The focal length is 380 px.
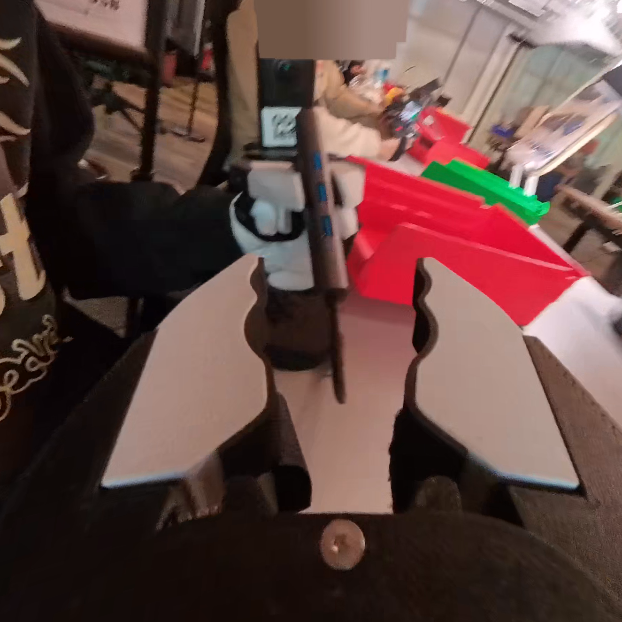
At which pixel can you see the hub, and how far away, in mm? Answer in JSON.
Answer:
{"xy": [323, 218], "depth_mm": 182}

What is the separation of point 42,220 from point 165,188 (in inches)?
4.13

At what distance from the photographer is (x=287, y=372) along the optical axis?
1.001 ft

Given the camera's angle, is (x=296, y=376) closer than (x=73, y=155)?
Yes

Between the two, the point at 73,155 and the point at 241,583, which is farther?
the point at 73,155

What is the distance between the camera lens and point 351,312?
40.0 centimetres

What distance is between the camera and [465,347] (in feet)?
0.28

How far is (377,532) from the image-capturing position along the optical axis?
5.3cm

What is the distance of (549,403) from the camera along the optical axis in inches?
2.85

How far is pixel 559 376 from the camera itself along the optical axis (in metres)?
0.08

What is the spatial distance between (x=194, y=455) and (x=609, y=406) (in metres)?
0.51

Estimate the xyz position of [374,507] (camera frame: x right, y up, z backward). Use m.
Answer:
(0.041, -0.120, -0.240)

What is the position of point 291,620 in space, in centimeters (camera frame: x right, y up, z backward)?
(-0.2, -3.5, -4.6)

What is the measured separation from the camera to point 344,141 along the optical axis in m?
0.97

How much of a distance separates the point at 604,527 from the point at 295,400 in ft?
0.79

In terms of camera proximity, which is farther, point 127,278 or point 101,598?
point 127,278

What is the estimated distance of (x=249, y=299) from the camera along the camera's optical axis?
105mm
